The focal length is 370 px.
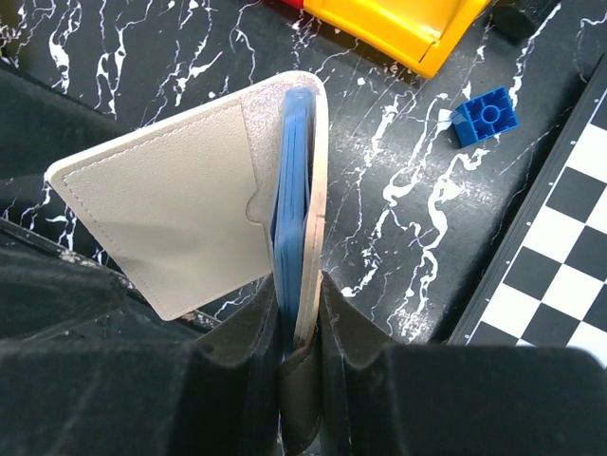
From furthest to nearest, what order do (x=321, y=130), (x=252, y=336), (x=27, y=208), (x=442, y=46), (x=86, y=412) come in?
1. (x=27, y=208)
2. (x=442, y=46)
3. (x=321, y=130)
4. (x=252, y=336)
5. (x=86, y=412)

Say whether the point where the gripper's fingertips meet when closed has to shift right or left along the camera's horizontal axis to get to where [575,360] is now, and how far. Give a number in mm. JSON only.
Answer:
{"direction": "right", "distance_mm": 26}

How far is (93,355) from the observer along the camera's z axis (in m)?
0.033

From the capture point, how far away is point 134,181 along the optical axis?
11.3 cm

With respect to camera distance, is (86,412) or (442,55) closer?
(86,412)

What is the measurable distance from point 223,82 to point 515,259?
29.8 centimetres

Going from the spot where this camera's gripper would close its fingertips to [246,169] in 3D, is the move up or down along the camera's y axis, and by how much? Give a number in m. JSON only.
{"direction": "up", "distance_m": 0.041}

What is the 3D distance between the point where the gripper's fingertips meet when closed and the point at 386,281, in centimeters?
20.7

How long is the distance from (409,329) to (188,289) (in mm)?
240

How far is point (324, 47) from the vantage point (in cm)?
32.7

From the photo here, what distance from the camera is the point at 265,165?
12.9 centimetres

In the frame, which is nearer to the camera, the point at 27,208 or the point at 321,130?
the point at 321,130

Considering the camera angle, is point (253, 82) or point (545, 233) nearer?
point (545, 233)

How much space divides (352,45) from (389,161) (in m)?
0.106

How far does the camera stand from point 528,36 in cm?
29.2

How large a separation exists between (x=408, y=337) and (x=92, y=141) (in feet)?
0.967

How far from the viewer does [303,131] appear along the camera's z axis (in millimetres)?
109

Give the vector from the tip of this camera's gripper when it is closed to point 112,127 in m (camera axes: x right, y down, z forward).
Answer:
(-0.086, -0.067, 0.019)

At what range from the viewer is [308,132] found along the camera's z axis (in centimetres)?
11.1

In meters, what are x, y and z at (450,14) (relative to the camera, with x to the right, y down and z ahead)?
(0.123, -0.181, 0.308)

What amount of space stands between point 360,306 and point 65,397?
1.073 ft

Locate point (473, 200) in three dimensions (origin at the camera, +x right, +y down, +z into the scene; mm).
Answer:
(149, -27, 324)

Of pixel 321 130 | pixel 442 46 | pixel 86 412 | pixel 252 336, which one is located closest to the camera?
pixel 86 412

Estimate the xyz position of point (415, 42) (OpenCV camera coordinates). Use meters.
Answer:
(0.085, -0.143, 0.279)

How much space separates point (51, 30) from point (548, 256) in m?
0.495

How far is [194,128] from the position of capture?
0.112 meters

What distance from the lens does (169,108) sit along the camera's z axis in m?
0.348
